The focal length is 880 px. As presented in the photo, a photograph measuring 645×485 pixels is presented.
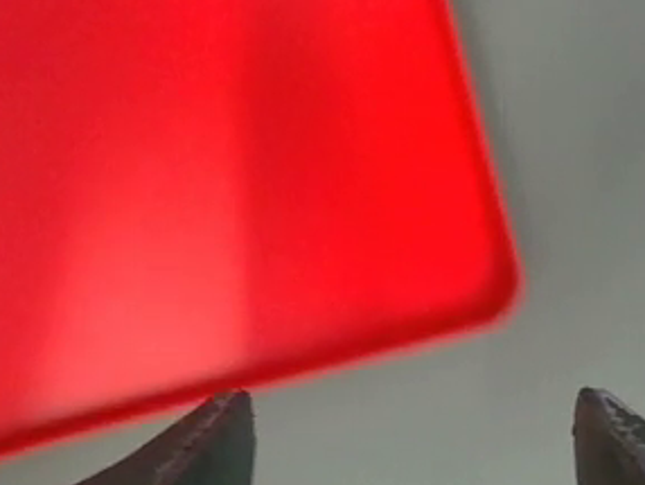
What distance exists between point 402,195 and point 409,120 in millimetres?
20

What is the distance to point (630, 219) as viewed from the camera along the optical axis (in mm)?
230

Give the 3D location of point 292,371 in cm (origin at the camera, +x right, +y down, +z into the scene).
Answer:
(-0.8, 3.6, 24.5)

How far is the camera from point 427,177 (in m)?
0.23

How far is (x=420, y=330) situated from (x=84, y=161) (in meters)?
0.10

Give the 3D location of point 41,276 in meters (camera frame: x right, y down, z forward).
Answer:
(-0.077, 0.010, 0.251)

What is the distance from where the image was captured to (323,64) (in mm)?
236

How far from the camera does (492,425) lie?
24.1cm

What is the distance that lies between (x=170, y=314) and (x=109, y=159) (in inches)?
1.77

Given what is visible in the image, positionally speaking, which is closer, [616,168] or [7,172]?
[616,168]

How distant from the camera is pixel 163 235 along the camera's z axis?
0.25 meters

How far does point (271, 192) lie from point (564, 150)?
0.259ft

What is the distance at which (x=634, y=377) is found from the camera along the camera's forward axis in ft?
0.77

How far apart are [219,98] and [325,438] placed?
0.10m

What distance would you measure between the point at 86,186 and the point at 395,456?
113mm

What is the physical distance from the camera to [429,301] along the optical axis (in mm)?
238

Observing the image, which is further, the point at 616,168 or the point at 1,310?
the point at 1,310

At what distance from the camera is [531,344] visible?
0.24 m

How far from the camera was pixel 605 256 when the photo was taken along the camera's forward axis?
9.13 inches

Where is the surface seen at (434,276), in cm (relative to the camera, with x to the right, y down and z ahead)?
(3.0, 0.9, 23.7)
